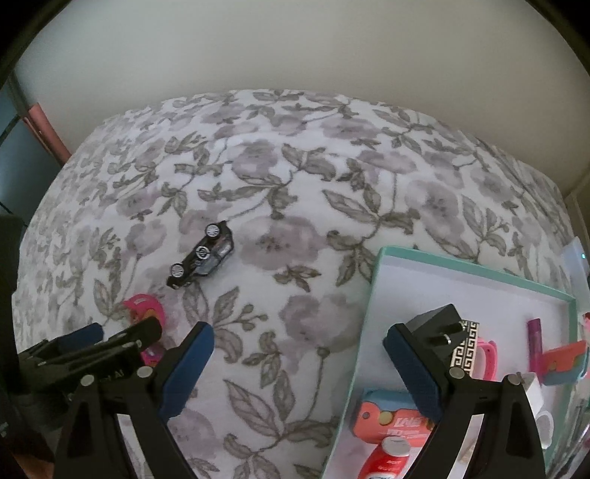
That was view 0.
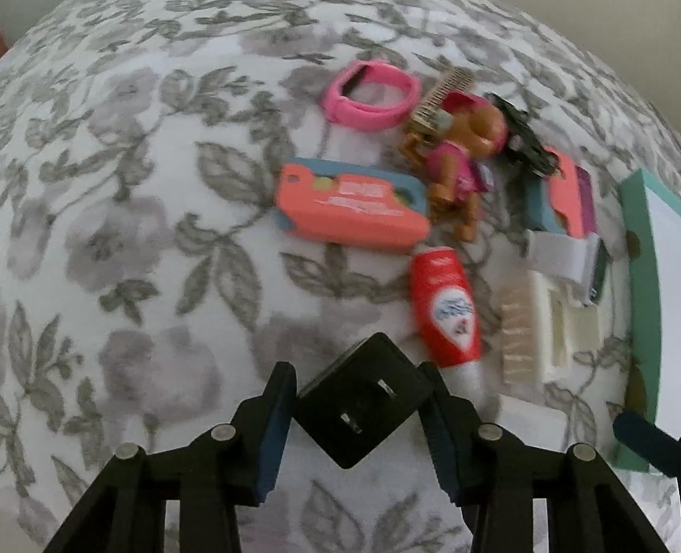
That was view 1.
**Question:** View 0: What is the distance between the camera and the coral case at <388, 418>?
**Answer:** It's roughly 109 mm from the lens.

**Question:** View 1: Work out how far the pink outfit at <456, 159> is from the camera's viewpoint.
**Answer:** 148 mm from the camera.

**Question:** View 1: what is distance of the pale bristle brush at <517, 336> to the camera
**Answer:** About 139 mm from the camera.

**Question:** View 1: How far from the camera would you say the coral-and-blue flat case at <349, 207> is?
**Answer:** I'd estimate 143 mm.

